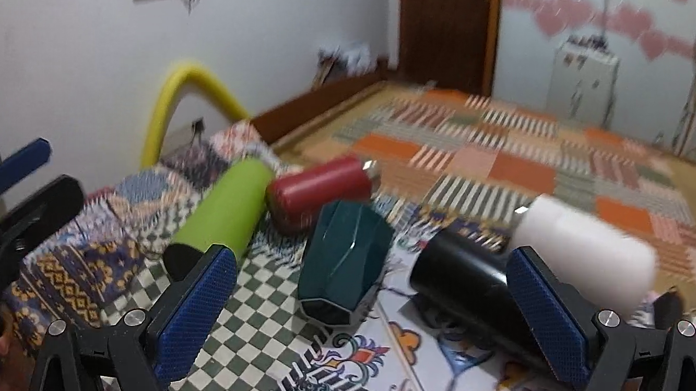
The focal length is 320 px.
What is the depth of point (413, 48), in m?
2.817
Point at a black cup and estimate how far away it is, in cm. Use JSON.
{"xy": [462, 284], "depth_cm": 21.2}
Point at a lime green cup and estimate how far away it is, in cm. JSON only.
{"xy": [222, 216], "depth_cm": 27.1}
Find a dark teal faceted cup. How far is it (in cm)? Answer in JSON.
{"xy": [345, 258], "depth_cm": 23.0}
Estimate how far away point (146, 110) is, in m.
1.055
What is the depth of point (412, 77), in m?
2.949
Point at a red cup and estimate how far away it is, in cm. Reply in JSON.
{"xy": [322, 188], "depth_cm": 33.4}
